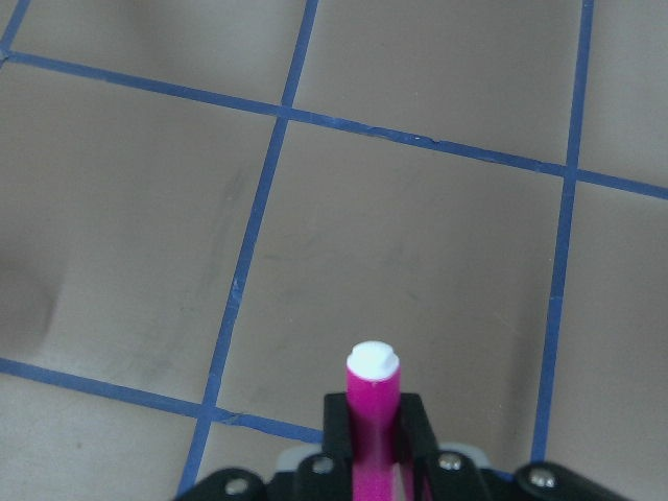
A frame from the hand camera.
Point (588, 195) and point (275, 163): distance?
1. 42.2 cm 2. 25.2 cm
2
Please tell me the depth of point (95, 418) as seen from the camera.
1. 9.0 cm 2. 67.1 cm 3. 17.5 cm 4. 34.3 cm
4
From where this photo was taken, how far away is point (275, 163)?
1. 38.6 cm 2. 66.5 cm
1
